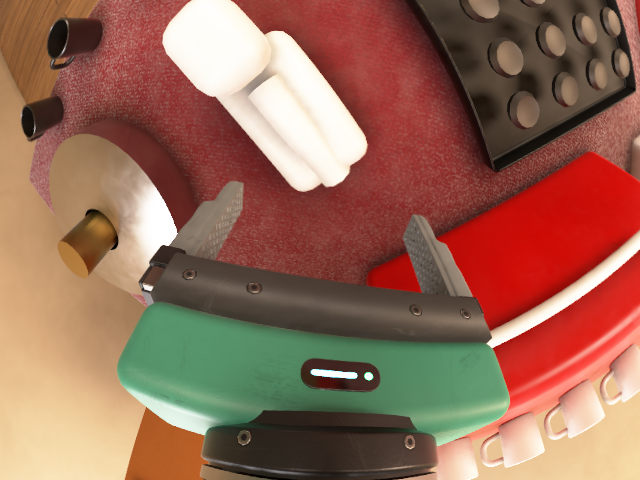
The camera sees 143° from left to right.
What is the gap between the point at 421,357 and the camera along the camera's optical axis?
6.1cm

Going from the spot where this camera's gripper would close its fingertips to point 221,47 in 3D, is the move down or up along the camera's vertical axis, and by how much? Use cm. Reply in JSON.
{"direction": "up", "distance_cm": 16.1}

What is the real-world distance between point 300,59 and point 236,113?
10.8 centimetres

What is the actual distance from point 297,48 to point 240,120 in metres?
0.12

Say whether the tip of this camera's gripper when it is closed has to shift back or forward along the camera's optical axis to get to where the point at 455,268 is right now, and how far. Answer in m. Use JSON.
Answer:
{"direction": "back", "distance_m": 0.044}

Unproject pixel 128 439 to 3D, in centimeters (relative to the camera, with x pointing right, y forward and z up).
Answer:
(-105.4, 81.7, -109.8)

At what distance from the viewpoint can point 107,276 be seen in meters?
0.47

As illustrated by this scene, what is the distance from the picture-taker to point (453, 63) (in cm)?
25.2

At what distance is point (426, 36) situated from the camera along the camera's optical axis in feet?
0.86

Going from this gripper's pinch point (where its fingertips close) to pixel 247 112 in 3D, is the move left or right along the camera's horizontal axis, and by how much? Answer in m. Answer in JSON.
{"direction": "left", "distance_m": 0.098}

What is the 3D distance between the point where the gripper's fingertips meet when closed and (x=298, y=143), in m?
0.17

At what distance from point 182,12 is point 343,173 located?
0.930 ft

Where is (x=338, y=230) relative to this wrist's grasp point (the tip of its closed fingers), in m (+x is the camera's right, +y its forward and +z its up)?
(0.029, 0.303, -0.002)

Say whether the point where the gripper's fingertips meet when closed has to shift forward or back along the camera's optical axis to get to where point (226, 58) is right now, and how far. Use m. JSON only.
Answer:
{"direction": "forward", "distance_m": 0.025}

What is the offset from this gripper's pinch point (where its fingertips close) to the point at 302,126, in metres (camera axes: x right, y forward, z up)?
(-0.026, 0.122, 0.117)

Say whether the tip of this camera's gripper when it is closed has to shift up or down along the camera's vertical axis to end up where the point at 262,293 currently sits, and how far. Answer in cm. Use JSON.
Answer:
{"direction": "down", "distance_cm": 3.4}

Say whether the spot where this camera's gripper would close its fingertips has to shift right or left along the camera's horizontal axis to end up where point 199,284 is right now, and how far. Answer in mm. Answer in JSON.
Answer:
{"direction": "left", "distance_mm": 40}

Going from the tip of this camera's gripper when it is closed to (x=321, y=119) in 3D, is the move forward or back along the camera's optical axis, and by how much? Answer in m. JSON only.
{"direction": "forward", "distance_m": 0.133}

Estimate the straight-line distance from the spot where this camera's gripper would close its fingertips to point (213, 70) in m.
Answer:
0.18

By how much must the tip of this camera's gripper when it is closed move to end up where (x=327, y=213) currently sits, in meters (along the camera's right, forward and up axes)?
(0.008, 0.283, 0.027)
